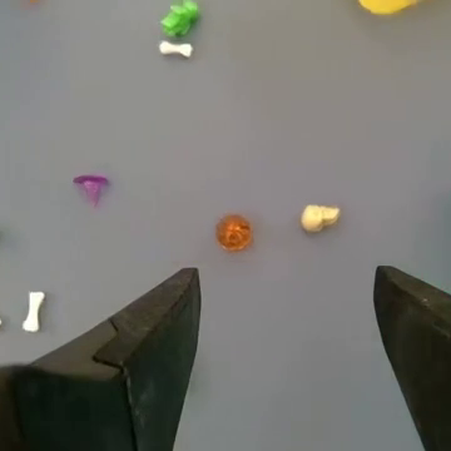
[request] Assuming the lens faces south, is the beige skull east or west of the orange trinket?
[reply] west
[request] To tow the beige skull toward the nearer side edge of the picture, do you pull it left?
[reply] no
